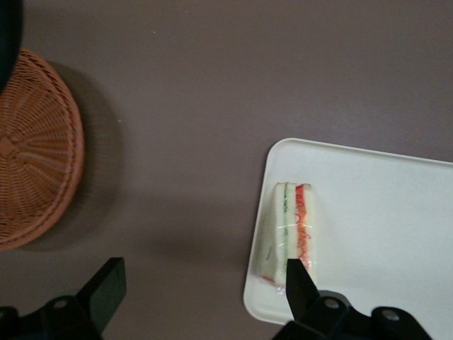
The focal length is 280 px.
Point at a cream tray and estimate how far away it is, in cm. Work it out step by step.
Location: (382, 219)
Endpoints: (348, 298), (363, 149)
Size in pixels = √((363 - 348)² + (298 - 149)²) = 150 px
Real size ≈ 21.1 cm
Depth = focal length · real size / size in pixels = 280 · 21.1 / 150 = 39.4 cm
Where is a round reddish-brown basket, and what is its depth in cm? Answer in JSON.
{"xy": [32, 153], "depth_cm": 41.1}
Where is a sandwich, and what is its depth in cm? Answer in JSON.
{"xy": [292, 230], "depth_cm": 34.5}
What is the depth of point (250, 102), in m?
0.395
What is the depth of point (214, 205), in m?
0.404
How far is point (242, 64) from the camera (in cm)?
39.4
